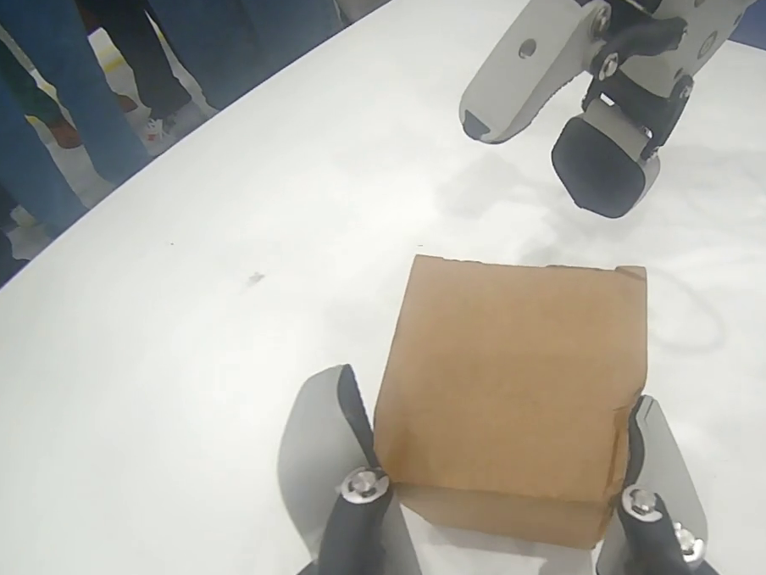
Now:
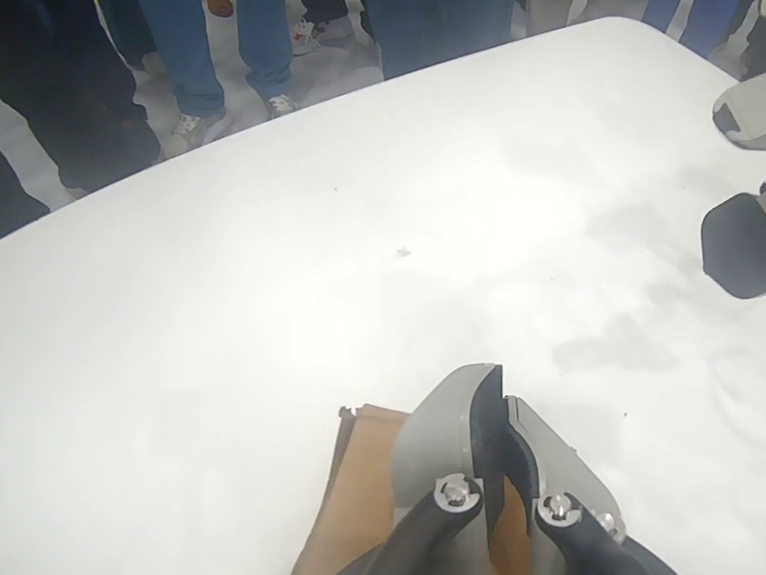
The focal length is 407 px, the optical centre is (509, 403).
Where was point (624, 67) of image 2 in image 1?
[438, 33]
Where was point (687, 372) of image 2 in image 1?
hidden
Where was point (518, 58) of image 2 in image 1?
[328, 62]
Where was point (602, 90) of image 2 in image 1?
[422, 61]
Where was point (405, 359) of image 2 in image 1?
[286, 393]
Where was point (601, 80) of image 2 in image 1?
[418, 52]
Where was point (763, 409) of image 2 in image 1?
[683, 303]
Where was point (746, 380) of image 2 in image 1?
[654, 281]
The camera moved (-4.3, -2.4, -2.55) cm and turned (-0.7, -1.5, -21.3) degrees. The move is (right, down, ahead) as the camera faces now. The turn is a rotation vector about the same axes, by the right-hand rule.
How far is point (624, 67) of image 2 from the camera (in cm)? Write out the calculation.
Match in image 1: (438, 33)
Lens distortion: too large to triangulate
Depth by eye ≈ 42.9 cm
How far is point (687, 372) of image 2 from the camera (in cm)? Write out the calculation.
Match in image 1: hidden, so can't triangulate
Depth by eye ≈ 27.3 cm
